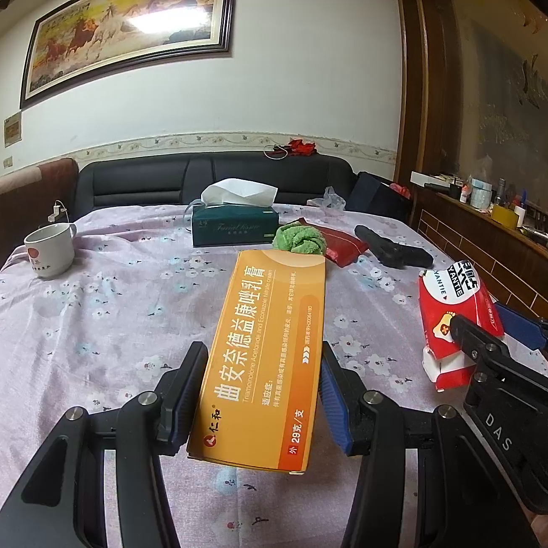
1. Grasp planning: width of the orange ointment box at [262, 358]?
roughly 4.5 centimeters
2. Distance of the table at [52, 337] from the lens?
roughly 20.2 centimeters
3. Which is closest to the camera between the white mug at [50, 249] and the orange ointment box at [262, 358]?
the orange ointment box
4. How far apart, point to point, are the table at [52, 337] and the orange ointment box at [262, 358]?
roughly 24.3 centimeters
